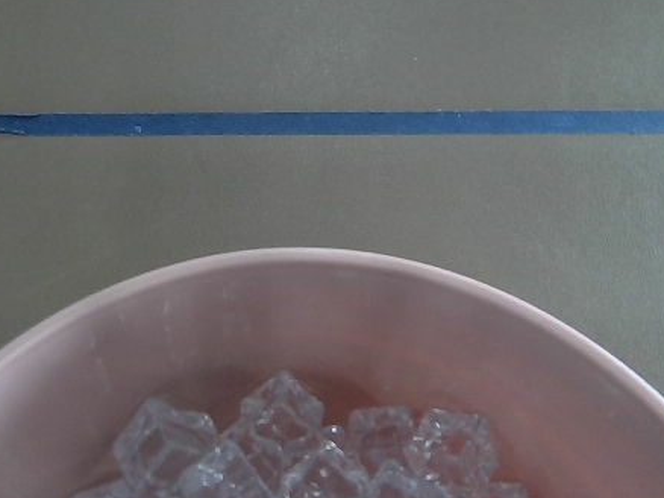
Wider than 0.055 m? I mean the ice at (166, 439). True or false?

False.

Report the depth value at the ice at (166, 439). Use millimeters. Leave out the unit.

200

